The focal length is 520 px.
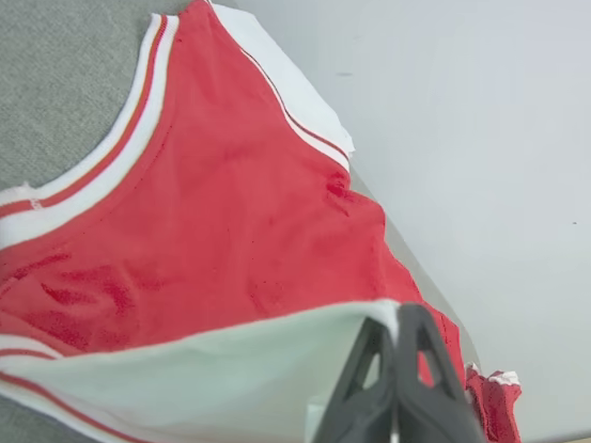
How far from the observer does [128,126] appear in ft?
0.961

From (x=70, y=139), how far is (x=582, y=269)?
82.5cm

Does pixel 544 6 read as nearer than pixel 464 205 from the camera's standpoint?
Yes

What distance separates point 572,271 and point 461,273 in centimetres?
19.8

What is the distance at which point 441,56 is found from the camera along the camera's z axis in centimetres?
60.9

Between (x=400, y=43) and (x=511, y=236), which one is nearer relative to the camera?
(x=400, y=43)

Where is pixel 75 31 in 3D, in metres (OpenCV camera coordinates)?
(-0.112, -0.098, 0.306)

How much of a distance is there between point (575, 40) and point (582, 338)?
59.1cm

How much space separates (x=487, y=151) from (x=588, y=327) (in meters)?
0.469

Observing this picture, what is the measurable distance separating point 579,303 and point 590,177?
11.14 inches

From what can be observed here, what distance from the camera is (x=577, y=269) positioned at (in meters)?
0.821

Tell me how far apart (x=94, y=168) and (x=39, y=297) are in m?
0.077

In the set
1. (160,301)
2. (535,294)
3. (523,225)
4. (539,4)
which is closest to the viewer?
(160,301)

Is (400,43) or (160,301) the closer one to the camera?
(160,301)

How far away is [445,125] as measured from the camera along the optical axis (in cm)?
66.4

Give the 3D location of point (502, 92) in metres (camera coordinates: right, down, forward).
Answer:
(0.258, -0.163, 0.634)

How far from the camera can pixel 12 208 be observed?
0.220 meters

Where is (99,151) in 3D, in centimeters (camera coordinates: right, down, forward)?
(-9.2, -3.3, 27.4)

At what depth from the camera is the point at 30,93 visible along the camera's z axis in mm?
259

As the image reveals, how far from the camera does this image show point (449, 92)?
637 mm

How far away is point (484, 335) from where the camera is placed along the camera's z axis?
3.082 ft

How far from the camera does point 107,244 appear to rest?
0.825 ft

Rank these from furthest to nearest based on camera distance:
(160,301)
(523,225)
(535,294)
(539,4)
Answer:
(535,294), (523,225), (539,4), (160,301)
